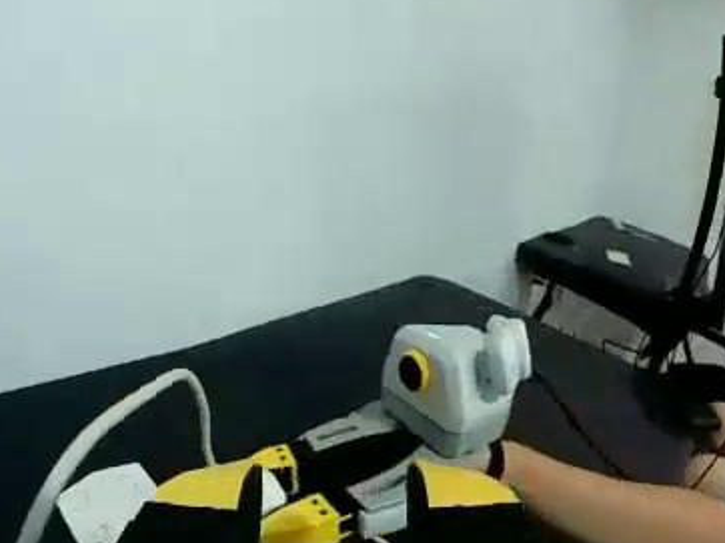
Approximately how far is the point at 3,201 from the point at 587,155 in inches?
74.44

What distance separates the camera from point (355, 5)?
0.616 m

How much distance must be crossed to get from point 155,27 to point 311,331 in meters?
0.521

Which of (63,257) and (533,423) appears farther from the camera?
(533,423)

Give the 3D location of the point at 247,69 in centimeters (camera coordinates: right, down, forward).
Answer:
(-15.7, -28.6, 53.4)

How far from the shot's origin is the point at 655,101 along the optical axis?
1.763 metres

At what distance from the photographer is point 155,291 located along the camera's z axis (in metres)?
0.550

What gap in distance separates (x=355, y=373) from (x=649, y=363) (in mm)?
876

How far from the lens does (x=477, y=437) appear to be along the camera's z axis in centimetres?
23.4

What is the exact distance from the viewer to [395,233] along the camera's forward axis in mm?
879

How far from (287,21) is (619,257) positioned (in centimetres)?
138.5

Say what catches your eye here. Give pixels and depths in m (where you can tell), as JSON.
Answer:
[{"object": "bare white wall", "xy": [137, 95], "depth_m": 0.437}, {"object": "cable", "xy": [87, 437]}, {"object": "dark desk", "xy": [617, 261], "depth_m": 1.330}, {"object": "pole", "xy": [715, 155]}, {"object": "outstretched forearm", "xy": [637, 527]}]

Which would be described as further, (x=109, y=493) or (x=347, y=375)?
(x=347, y=375)

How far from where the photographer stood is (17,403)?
0.401m

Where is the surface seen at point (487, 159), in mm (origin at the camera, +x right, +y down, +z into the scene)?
(325, -286, 1034)

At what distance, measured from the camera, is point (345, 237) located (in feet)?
2.574

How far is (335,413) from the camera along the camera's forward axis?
1.690ft

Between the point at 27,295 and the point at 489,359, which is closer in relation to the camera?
the point at 489,359
